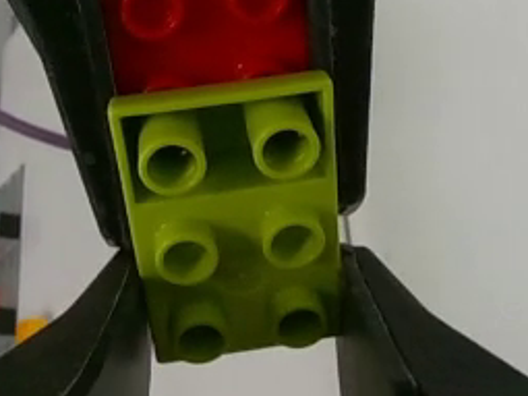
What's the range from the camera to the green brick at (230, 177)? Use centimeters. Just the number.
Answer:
12.3
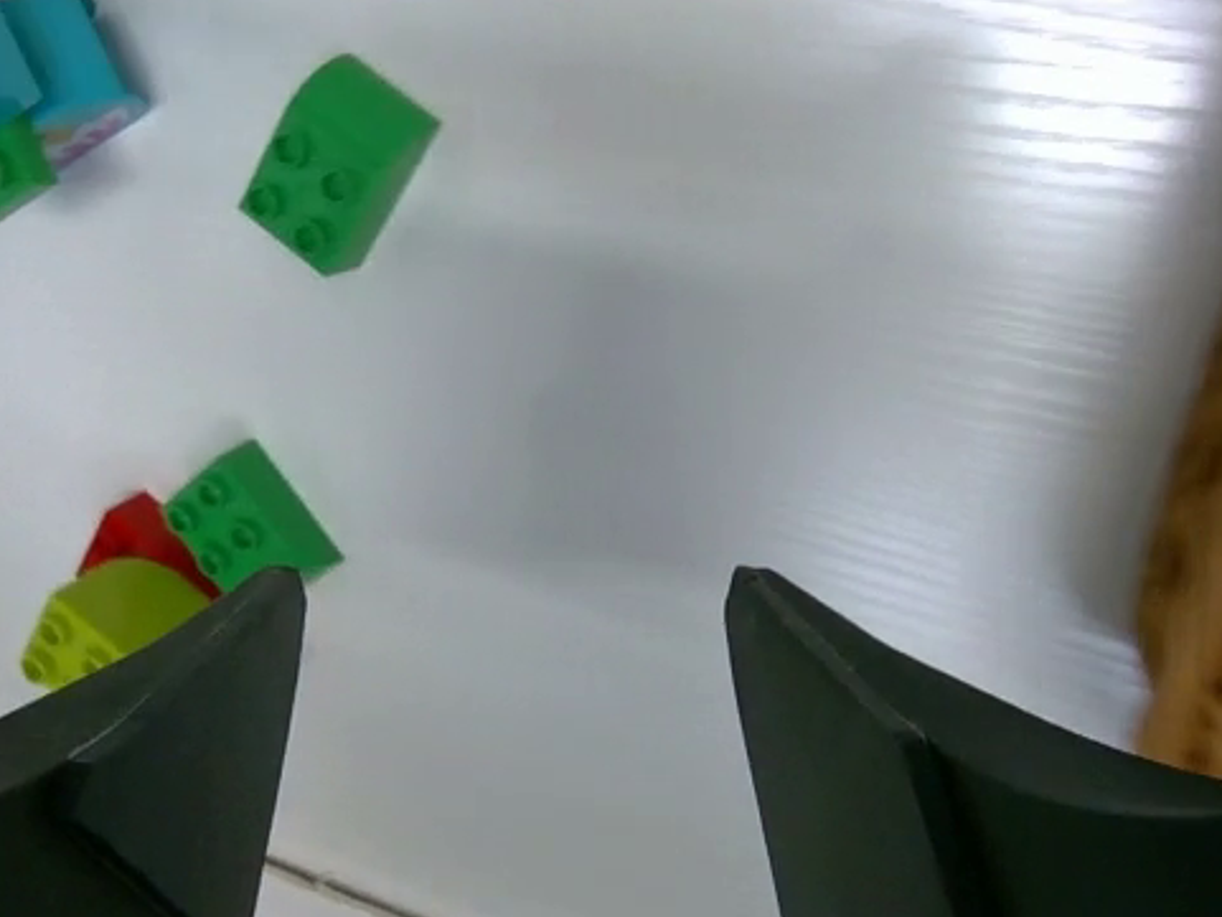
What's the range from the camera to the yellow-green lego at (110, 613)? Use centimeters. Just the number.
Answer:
28.5
